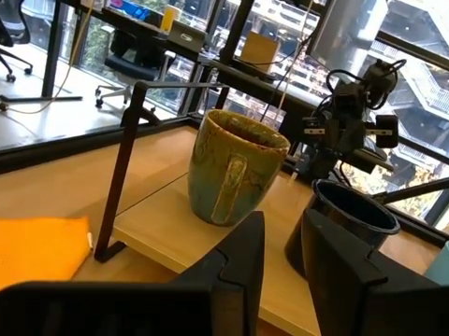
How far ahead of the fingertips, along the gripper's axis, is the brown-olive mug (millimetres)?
179

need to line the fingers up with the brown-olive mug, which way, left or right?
left

